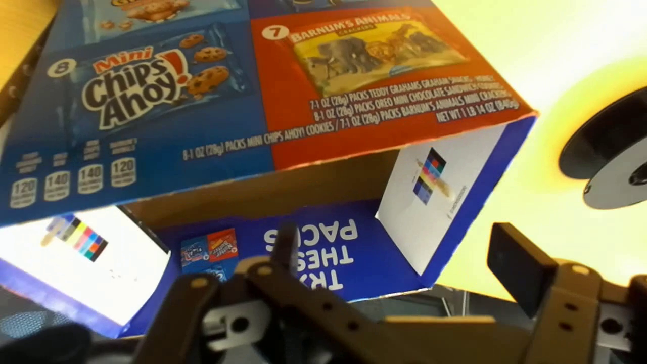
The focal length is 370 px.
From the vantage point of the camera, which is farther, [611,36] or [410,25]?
[611,36]

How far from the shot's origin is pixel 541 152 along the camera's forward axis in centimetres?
60.2

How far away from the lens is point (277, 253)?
0.13 metres

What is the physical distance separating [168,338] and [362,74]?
147 mm

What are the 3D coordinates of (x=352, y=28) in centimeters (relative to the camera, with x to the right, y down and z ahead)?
(1.5, -8.9, 21.0)

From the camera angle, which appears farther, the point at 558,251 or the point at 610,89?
the point at 558,251

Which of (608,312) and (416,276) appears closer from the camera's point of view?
(608,312)

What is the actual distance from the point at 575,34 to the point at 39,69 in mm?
520

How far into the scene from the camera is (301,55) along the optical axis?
0.651ft

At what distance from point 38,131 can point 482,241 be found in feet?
2.63

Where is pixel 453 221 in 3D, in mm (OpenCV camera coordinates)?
(82, 24, 238)

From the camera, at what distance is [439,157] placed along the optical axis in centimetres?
23.1

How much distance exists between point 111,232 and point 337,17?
0.654ft

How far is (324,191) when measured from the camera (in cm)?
33.4

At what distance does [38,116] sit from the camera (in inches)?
7.22

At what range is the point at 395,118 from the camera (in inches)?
6.73

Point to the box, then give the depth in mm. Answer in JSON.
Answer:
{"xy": [202, 101], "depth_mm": 183}

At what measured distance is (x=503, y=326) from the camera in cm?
9.4
